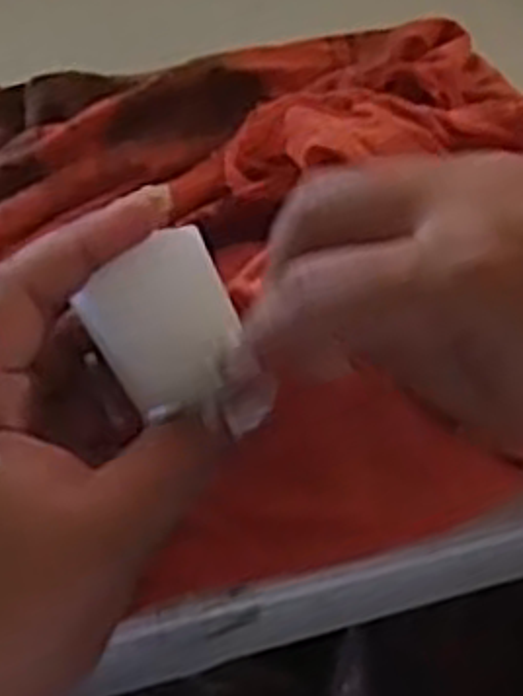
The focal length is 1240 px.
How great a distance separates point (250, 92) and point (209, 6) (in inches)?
3.04

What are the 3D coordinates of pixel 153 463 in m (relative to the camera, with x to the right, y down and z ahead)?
(-0.026, 0.028, 0.308)

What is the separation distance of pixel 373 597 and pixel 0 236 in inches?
6.14

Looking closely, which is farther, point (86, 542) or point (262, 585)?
point (262, 585)

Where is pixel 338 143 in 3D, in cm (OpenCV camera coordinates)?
(2.4, -6.4, 38.3)

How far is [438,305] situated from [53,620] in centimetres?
11.9

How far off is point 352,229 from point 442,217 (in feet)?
0.073

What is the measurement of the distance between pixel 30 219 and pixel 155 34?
0.421ft

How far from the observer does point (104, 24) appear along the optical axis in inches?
18.88

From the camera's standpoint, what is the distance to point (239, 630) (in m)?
0.361

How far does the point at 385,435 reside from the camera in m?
0.343

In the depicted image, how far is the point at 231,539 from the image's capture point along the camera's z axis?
1.138 feet

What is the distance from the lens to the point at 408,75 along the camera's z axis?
0.416m

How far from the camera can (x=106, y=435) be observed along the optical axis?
357 millimetres

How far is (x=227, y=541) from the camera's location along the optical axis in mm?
347

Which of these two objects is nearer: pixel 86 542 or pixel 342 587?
pixel 86 542

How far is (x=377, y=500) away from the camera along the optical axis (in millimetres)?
345

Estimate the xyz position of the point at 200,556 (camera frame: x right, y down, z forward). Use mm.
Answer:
(-16, 57, 348)

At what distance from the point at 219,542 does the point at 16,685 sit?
0.227 feet

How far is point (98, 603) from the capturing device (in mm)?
308
